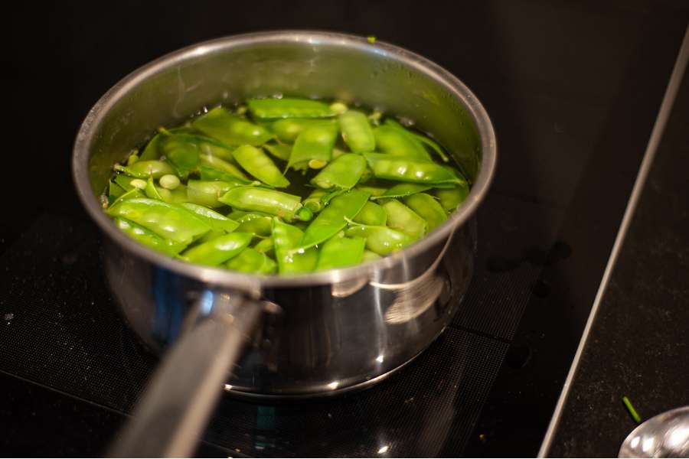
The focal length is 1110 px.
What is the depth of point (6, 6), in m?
0.658
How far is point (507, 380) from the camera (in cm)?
45.8
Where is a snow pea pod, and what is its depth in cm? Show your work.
Pixel: (161, 219)
Opposite edges: (112, 206), (207, 232)
Size in the image = sqrt((207 - 112)^2 + (232 - 206)^2) = 98 px
True size: about 4.0 cm
Distance from the camera = focal length * true size / size in the image = 1110 * 4.0 / 98 = 45.3 cm
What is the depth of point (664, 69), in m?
0.623
